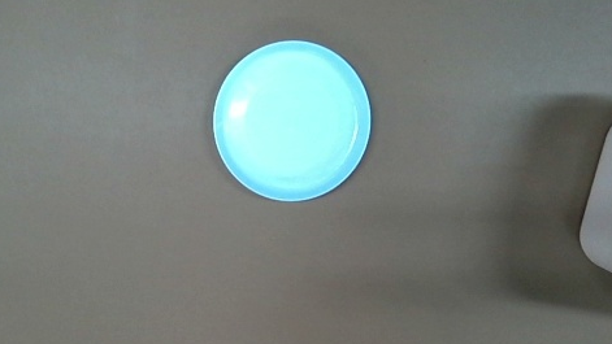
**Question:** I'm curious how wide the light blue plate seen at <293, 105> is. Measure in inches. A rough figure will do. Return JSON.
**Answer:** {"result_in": 7}

